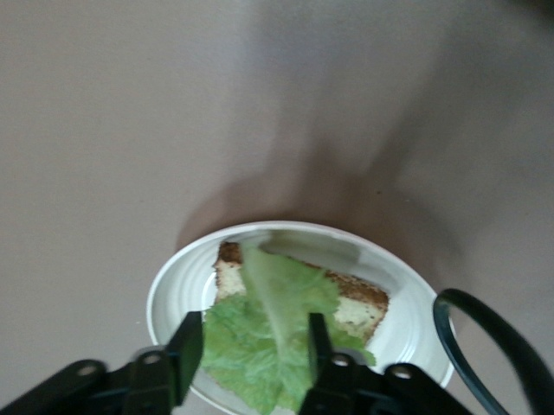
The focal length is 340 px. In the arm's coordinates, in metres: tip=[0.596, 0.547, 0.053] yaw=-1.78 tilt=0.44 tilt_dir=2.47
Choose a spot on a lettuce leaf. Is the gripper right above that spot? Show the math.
Lettuce leaf: at (256, 330)
Spot straight below the gripper: (267, 299)
Gap right in the image ≈ -0.005 m
Gap up in the image ≈ -0.020 m
Image right, in the arm's axes = (cos(yaw), sin(yaw)) = (cos(-1.78), sin(-1.78)) = (-0.208, -0.978)
Image up, in the arm's axes = (-sin(yaw), cos(yaw)) = (0.978, -0.208)
Move = gap right × image right + gap up × image up = -0.005 × (-0.208, -0.978) + (-0.020) × (0.978, -0.208) = (-0.019, 0.009) m
New position = tip + move = (0.596, 0.547) + (-0.019, 0.009) = (0.577, 0.556) m
Distance to move = √((-0.019)² + 0.009²) = 0.021 m
Lined up (within 0.02 m)? 0.021 ≥ 0.02, so no
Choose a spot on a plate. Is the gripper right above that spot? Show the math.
Plate: at (183, 285)
Spot straight below the gripper: (267, 299)
Gap right in the image ≈ -0.061 m
Gap up in the image ≈ -0.018 m, after correcting for the viewing angle (in raw pixels, the point is above the landing spot)
Image right, in the arm's axes = (cos(yaw), sin(yaw)) = (cos(-1.78), sin(-1.78)) = (-0.208, -0.978)
Image up, in the arm's axes = (-sin(yaw), cos(yaw)) = (0.978, -0.208)
Move = gap right × image right + gap up × image up = -0.061 × (-0.208, -0.978) + (-0.018) × (0.978, -0.208) = (-0.005, 0.063) m
New position = tip + move = (0.596, 0.547) + (-0.005, 0.063) = (0.591, 0.610) m
Distance to move = √((-0.005)² + 0.063²) = 0.063 m
Lined up (within 0.02 m)? 0.063 ≥ 0.02, so no
